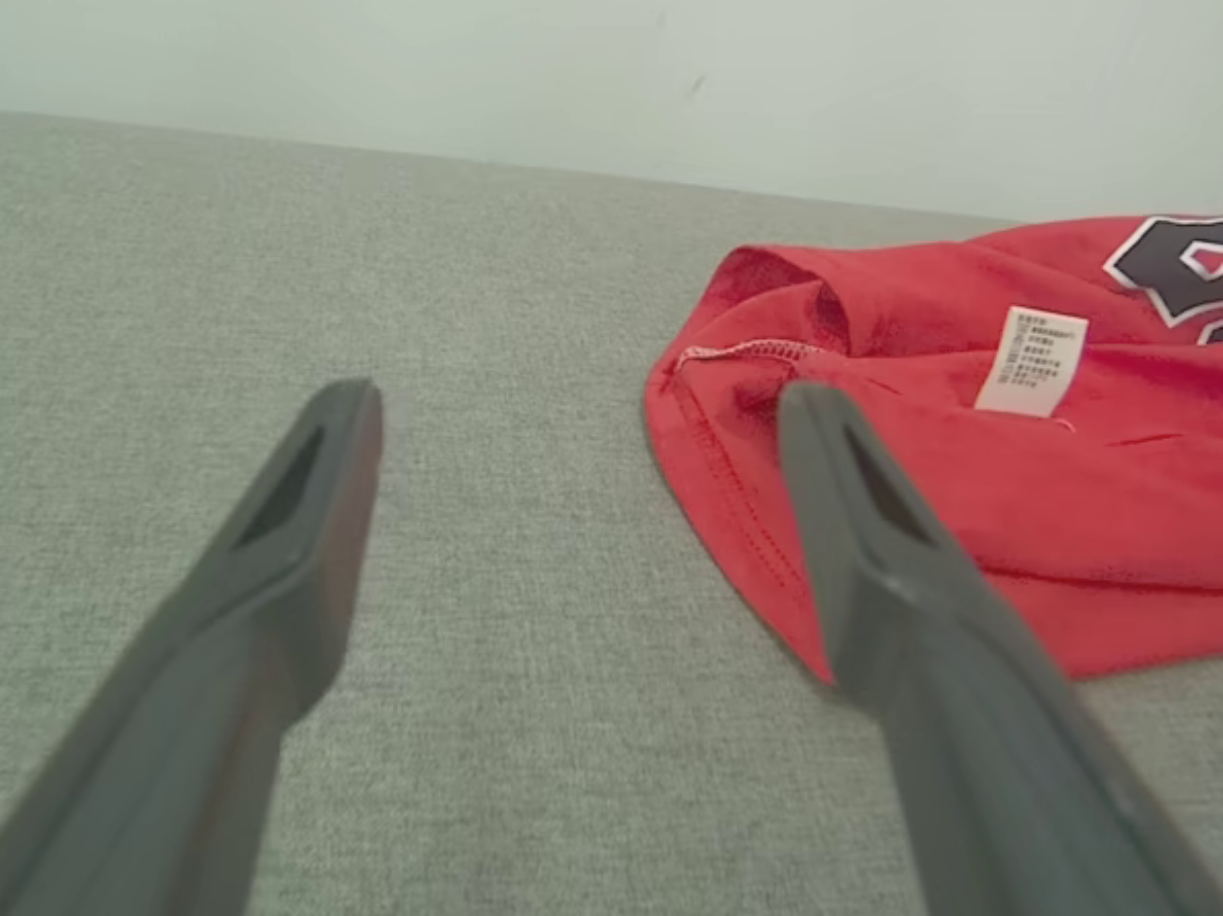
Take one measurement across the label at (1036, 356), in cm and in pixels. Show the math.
Actual size ≈ 3.0 cm
Edge pixels: (1016, 412), (1052, 313)
Size in the image = √((1052 - 1016)² + (412 - 313)²) = 105 px
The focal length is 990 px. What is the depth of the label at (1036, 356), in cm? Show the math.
Distance = focal length · actual size / size in the image = 990 · 3.0 / 105 = 28.3 cm
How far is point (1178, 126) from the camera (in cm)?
71.1
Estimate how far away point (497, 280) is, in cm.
34.2
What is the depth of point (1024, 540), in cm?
24.6
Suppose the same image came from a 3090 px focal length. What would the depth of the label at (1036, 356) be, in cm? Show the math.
Distance = focal length · actual size / size in the image = 3090 · 3.0 / 105 = 88.3 cm
